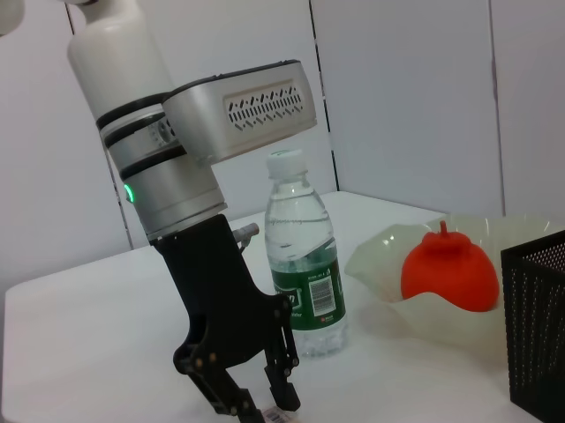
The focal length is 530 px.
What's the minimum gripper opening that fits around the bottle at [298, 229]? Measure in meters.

0.057 meters.

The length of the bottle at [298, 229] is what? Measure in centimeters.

17.7 centimeters.

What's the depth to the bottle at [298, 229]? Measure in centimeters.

43.4 centimeters.

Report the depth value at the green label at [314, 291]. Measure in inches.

17.4 inches.

